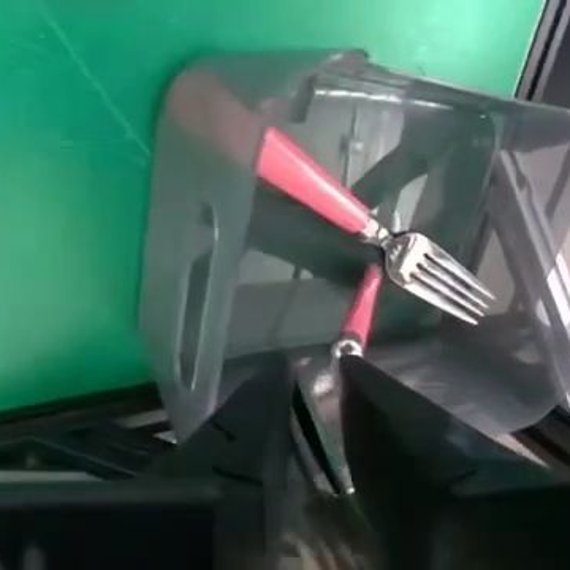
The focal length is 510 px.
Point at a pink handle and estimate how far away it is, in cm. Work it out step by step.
Position in the image: (285, 168)
Edges: (300, 200), (322, 170)
Size in pixels = sqrt((322 - 300)^2 + (200 - 170)^2) = 37 px
Physical size ≈ 1.4 cm
Depth = focal length * physical size / size in pixels = 510 * 1.4 / 37 = 19.3 cm
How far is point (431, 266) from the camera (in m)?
0.234
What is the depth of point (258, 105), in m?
0.107
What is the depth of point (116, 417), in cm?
19.8
